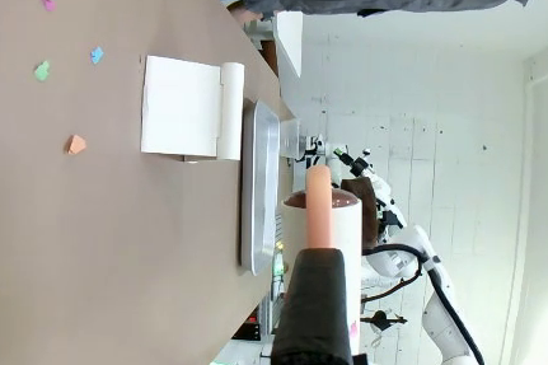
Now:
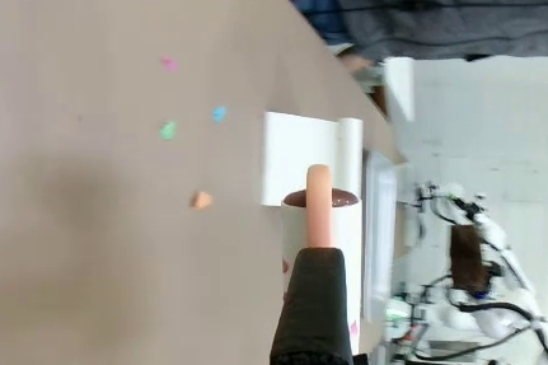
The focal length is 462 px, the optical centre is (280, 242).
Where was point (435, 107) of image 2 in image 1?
[325, 63]
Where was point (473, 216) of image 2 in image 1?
[359, 172]
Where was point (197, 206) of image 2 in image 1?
[71, 151]
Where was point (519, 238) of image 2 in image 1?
[405, 194]
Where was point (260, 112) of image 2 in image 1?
[141, 56]
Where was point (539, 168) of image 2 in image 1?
[428, 126]
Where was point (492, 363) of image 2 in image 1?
[379, 314]
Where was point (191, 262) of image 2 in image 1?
[66, 212]
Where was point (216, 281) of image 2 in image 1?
[94, 232]
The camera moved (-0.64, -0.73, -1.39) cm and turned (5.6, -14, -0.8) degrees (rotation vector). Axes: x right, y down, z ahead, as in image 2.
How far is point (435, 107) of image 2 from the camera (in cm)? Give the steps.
Same point in image 1: (325, 63)
Lens distortion: too large to triangulate
Estimated depth ≈ 379.4 cm
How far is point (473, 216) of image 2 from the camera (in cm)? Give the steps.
Same point in image 1: (359, 172)
Lens distortion: too large to triangulate
Estimated depth ≈ 214.2 cm
